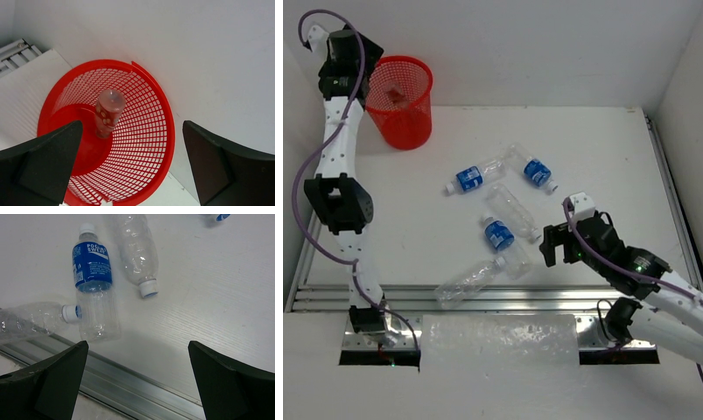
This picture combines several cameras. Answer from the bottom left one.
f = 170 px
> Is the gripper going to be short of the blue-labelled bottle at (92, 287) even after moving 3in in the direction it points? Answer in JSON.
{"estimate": true}
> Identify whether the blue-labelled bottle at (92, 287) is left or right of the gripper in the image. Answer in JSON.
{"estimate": "left"}
